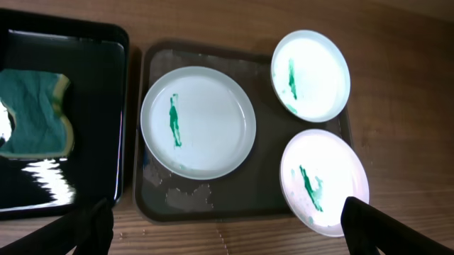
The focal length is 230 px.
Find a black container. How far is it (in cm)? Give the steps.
Position in the image: (243, 195)
Endpoints: (240, 218), (247, 53)
Apparent span = √((247 − 240)² + (218 − 53)²) = 165 px
Physical span ≈ 29.5 cm
Depth = focal length × physical span / apparent span = 230 × 29.5 / 165 = 41.1 cm
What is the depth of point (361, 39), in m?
0.57
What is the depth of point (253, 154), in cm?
40.1
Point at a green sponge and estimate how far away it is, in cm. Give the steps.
Position in the image: (32, 88)
Endpoints: (36, 71), (36, 158)
Apparent span = 158 − 71 = 87 px
Physical span ≈ 11.3 cm
Depth = focal length × physical span / apparent span = 230 × 11.3 / 87 = 29.9 cm
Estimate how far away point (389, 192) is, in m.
0.48
